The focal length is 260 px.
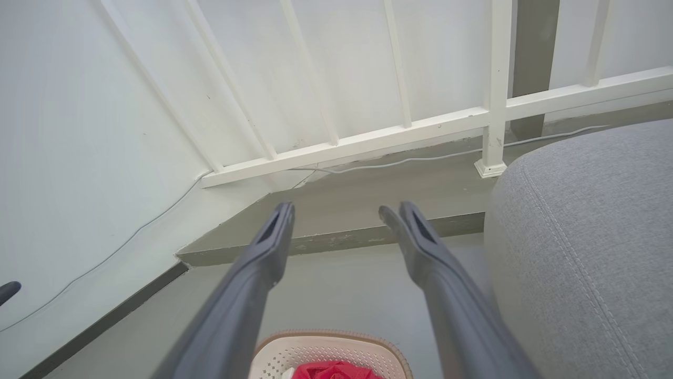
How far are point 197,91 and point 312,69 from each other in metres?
0.379

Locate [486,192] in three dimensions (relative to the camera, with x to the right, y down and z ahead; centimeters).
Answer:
(37.6, 0.7, 63.0)

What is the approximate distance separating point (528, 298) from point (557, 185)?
13.1 cm

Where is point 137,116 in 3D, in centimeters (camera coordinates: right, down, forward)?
(-52.9, -19.5, 66.9)

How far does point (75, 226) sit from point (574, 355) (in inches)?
39.55

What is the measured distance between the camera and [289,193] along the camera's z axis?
36.88 inches

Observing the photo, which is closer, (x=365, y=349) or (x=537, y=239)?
(x=537, y=239)

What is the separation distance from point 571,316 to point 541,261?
6.0 cm

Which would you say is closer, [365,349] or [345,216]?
[365,349]

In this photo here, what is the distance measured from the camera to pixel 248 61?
81.7 cm

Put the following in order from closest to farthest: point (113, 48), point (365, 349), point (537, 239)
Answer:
1. point (537, 239)
2. point (365, 349)
3. point (113, 48)

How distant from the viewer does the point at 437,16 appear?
69.6 cm

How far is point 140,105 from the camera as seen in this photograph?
2.183ft

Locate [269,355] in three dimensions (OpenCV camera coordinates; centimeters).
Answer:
(-11.7, 29.5, 45.1)

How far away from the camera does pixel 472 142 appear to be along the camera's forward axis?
800mm

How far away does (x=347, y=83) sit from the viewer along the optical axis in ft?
2.733

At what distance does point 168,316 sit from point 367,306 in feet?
2.001

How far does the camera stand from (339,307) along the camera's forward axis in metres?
0.605

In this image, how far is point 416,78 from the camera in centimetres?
80.2

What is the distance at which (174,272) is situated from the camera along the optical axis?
86.8cm

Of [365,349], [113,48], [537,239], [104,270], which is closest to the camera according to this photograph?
[537,239]

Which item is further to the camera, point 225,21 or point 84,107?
point 225,21

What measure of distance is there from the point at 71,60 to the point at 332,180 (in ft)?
2.434
